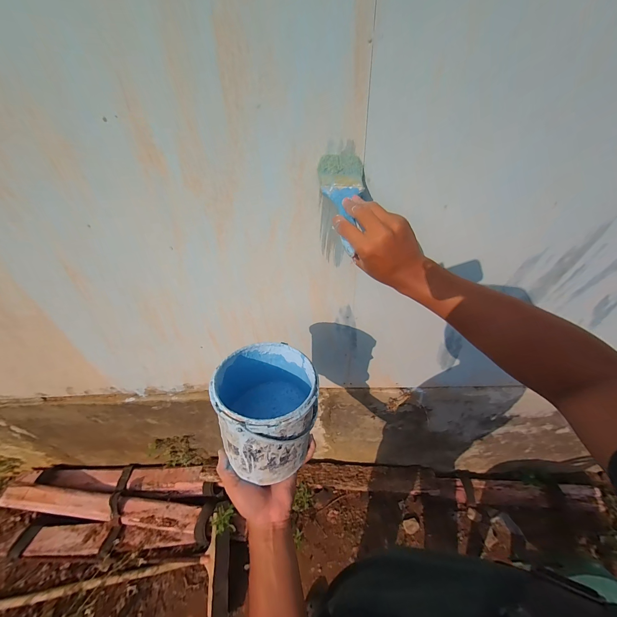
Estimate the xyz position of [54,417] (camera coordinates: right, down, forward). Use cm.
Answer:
(-97.9, 42.0, 100.9)

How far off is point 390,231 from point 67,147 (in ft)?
1.758

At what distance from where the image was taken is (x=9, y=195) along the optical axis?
1.557ft

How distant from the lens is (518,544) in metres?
1.103

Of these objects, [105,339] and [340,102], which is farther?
[105,339]

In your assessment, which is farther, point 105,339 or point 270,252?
point 105,339

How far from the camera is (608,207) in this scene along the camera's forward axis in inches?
18.04

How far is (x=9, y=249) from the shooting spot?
21.87 inches

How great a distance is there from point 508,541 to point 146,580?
154.2 centimetres

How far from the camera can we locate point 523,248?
1.758ft

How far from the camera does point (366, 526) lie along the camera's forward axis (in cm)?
119.0

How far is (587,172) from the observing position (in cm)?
42.2

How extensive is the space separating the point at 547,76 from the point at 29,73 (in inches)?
28.92

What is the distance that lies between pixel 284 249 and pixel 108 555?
1.547 metres

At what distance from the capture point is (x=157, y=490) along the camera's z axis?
1265mm

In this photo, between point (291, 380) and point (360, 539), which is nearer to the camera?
point (291, 380)

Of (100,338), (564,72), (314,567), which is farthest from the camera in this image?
(314,567)

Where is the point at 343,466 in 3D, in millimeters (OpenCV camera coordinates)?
(166, 752, 1244)

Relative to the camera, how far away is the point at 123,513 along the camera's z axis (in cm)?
116.8

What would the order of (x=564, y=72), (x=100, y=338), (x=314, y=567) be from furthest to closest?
(x=314, y=567) → (x=100, y=338) → (x=564, y=72)

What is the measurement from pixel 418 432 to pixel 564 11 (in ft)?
3.741

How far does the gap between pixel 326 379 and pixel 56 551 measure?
150.4cm

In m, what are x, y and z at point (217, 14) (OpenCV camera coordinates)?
(-0.110, -0.358, 0.319)
